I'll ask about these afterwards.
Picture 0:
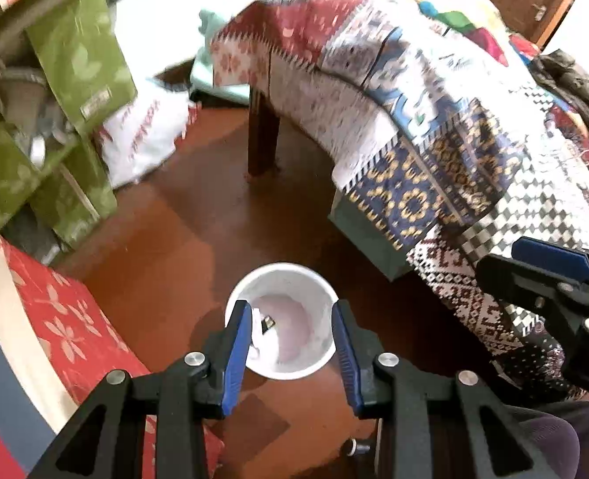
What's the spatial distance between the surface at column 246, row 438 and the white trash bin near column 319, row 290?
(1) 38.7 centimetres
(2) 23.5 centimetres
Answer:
(1) 38.7 centimetres
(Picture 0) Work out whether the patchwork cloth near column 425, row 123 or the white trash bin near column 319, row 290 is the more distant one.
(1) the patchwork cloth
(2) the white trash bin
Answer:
(2) the white trash bin
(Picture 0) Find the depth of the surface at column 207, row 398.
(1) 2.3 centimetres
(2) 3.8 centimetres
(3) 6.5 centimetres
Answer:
(3) 6.5 centimetres
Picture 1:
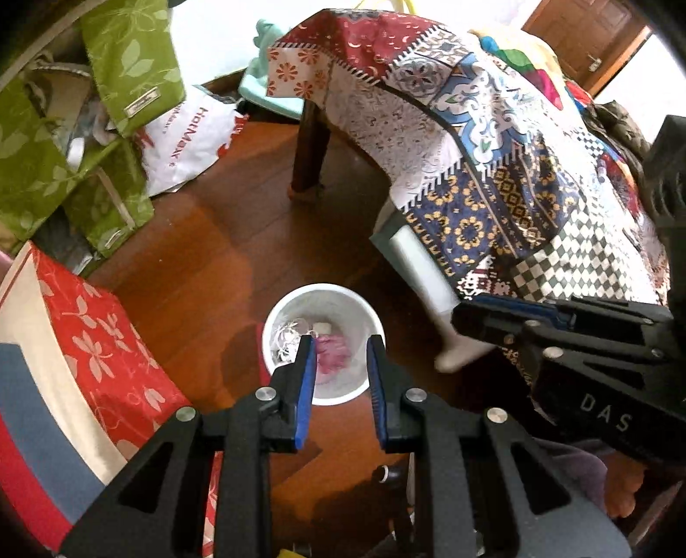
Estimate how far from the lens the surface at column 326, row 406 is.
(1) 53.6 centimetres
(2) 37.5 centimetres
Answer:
(1) 53.6 centimetres
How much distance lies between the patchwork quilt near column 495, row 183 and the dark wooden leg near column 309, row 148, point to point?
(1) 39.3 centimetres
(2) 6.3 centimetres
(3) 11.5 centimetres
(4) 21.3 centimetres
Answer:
(1) 39.3 centimetres
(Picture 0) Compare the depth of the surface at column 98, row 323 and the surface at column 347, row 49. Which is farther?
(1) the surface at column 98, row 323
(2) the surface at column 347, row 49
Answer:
(1) the surface at column 98, row 323
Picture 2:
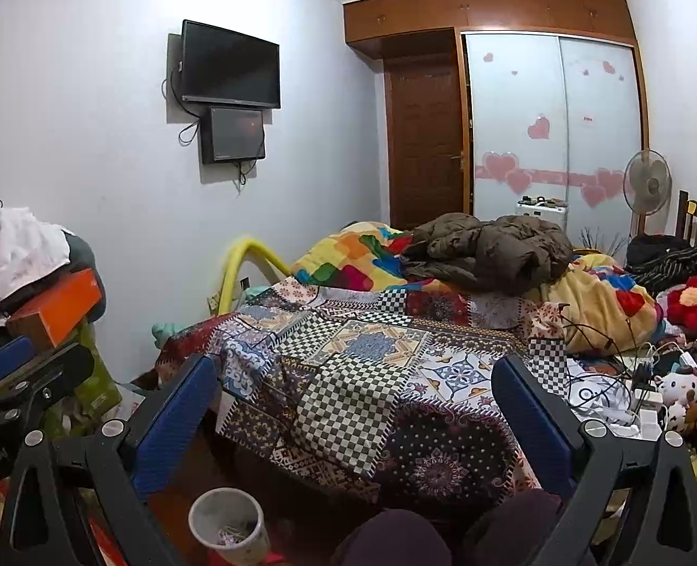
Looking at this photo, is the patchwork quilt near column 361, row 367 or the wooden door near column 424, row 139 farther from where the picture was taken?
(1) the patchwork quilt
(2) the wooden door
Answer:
(2) the wooden door
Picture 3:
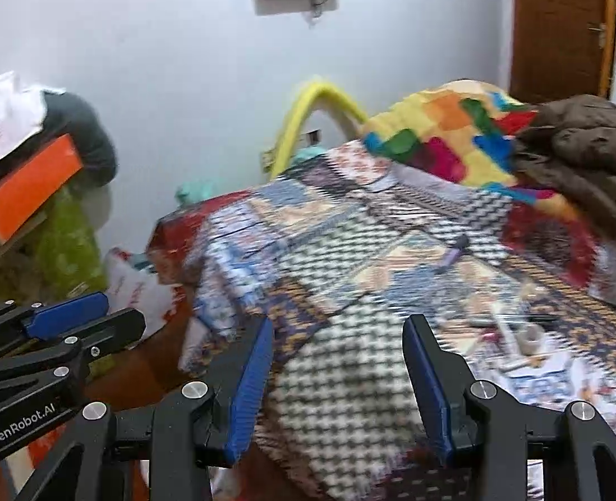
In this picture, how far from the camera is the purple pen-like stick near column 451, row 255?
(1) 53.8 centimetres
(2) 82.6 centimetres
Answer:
(1) 53.8 centimetres
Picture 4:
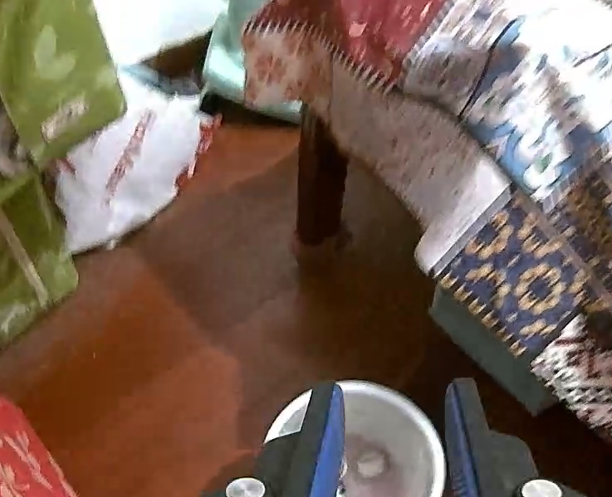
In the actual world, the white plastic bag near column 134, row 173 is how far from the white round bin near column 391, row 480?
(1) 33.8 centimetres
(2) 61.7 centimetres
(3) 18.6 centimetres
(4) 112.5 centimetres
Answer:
(2) 61.7 centimetres
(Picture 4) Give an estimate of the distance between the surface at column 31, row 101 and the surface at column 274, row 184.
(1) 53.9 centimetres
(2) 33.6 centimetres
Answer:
(1) 53.9 centimetres
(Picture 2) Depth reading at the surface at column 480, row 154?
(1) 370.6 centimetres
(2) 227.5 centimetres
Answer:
(2) 227.5 centimetres
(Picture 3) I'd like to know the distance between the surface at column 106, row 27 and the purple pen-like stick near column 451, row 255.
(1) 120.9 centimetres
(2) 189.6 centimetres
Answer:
(1) 120.9 centimetres
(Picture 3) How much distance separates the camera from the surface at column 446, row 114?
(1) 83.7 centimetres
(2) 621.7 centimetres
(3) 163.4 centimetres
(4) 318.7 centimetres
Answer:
(1) 83.7 centimetres
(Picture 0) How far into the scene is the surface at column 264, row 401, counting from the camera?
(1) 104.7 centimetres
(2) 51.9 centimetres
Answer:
(2) 51.9 centimetres
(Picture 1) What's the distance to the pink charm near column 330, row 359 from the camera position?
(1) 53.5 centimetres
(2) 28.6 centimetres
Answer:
(1) 53.5 centimetres
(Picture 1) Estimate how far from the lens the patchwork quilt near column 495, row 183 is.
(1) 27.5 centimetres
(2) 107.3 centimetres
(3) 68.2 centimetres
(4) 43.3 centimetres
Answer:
(1) 27.5 centimetres
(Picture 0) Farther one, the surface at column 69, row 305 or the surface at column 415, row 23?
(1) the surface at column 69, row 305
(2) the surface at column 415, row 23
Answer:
(1) the surface at column 69, row 305
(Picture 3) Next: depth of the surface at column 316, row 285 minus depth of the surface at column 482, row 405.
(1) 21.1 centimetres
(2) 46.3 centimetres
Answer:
(2) 46.3 centimetres
